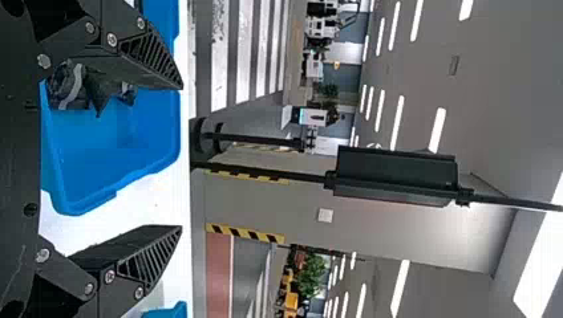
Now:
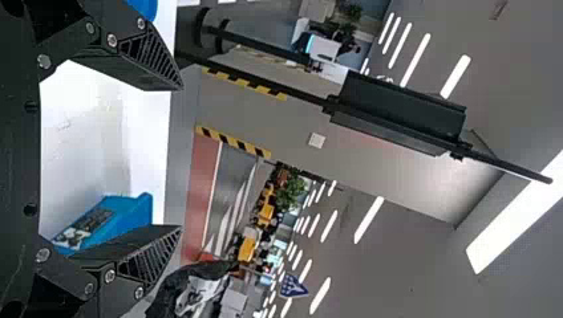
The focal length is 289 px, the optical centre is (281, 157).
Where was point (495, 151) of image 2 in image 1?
[501, 189]
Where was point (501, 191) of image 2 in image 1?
[522, 227]
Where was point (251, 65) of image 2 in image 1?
[249, 158]
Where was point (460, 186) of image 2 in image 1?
[479, 231]
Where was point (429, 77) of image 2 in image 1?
[415, 133]
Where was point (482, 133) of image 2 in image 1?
[482, 174]
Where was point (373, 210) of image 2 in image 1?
[402, 275]
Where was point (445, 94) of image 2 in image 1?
[433, 147]
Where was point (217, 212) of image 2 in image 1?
[239, 312]
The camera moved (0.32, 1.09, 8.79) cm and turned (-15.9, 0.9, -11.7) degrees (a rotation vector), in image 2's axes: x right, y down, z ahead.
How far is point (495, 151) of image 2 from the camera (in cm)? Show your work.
Same point in image 1: (501, 189)
Lens distortion: small
Corrected for the turn = (501, 189) rotated by (15.9, -0.9, 11.7) degrees = (488, 152)
Shift in x = 488 - 495 = -7 px, too small to triangulate
Depth ~ 255.4 cm
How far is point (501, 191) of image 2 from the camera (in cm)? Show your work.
Same point in image 1: (522, 227)
Lens distortion: small
Corrected for the turn = (522, 227) rotated by (15.9, -0.9, 11.7) degrees = (493, 189)
Shift in x = 493 - 501 = -8 px, too small to triangulate
Depth ~ 231.1 cm
